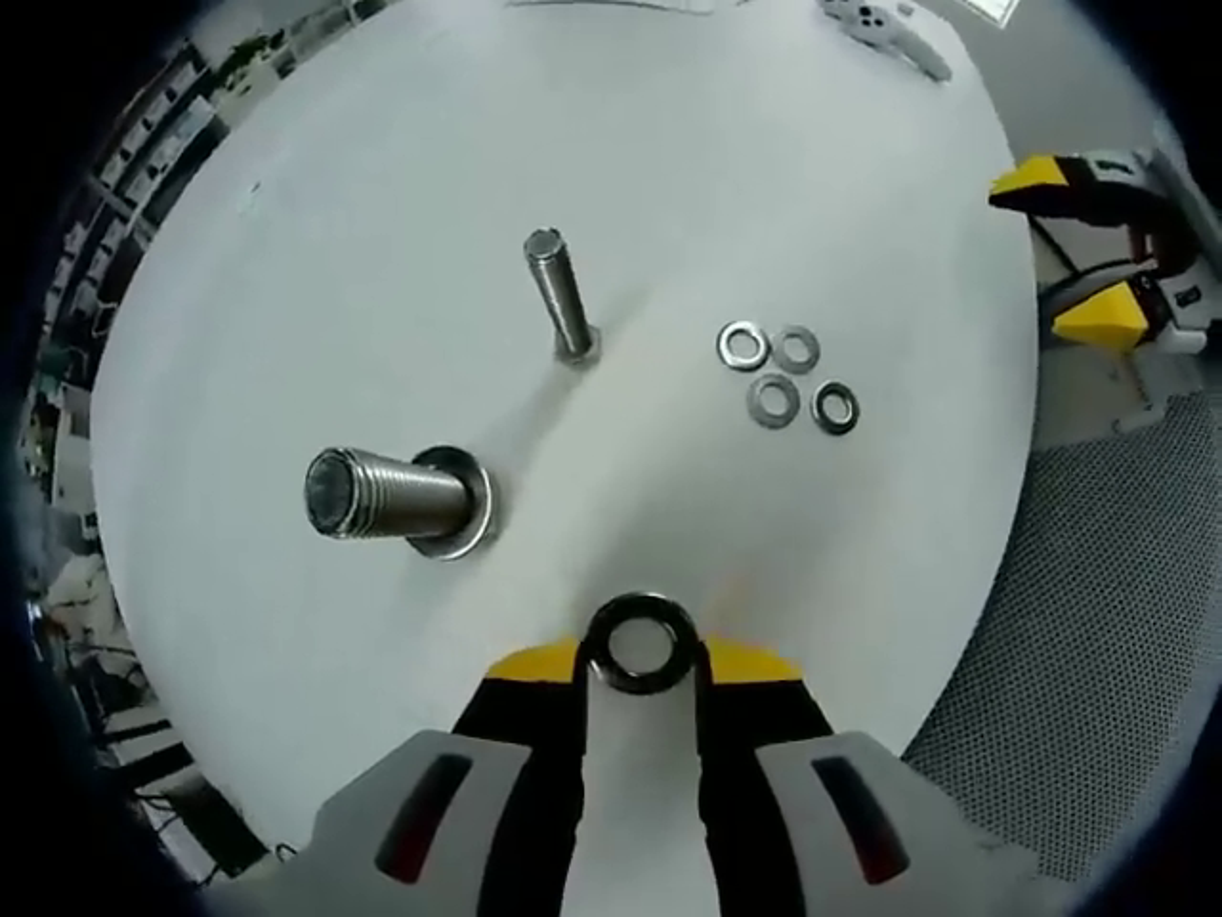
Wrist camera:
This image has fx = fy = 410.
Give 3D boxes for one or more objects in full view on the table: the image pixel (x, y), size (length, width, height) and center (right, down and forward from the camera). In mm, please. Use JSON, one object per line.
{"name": "large silver bolt", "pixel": [545, 251], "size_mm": [15, 11, 61], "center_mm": [-14, -43, 109]}
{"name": "large silver bolt", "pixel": [442, 501], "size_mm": [33, 25, 67], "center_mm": [-50, 11, 100]}

